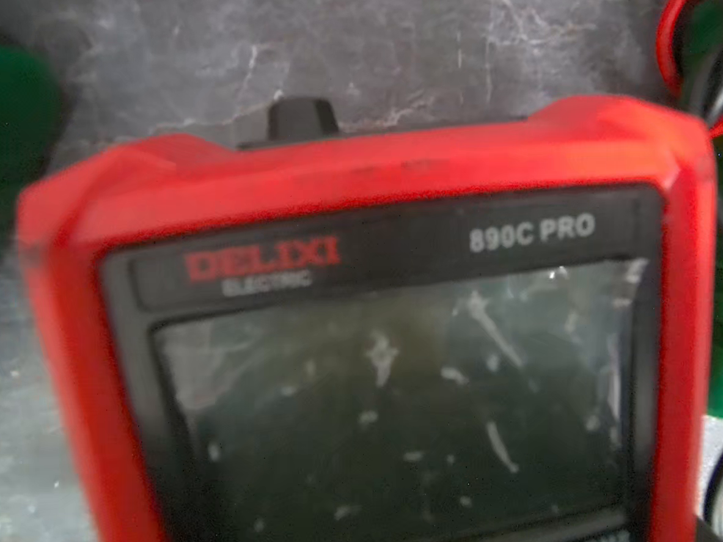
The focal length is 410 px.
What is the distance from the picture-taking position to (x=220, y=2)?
8.4cm

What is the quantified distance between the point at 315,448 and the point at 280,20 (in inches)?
2.96

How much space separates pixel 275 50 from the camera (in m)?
0.086

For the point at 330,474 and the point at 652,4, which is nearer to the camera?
the point at 330,474

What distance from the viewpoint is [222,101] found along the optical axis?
0.289 ft

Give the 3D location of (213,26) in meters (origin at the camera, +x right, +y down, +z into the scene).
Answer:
(-0.028, -0.045, 0.085)

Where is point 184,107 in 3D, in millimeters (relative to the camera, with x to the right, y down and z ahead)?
(-34, -31, 89)

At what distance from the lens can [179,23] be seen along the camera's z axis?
85 mm

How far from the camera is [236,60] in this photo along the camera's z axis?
0.086 meters

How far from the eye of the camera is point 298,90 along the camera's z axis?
87 mm

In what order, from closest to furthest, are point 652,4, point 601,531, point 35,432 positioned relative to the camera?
point 601,531 → point 652,4 → point 35,432

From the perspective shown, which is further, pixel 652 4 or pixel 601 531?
pixel 652 4

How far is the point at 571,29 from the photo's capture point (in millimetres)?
83

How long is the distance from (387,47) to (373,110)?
12 millimetres

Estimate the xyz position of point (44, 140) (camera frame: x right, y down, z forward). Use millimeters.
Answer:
(-58, -23, 86)

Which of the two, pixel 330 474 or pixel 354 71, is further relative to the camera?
pixel 354 71

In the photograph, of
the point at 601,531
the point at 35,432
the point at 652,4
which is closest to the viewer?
the point at 601,531

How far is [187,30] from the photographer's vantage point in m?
0.085

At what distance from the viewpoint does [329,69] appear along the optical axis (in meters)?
0.086

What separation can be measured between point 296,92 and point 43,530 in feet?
0.371

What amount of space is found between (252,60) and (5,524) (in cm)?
11.5
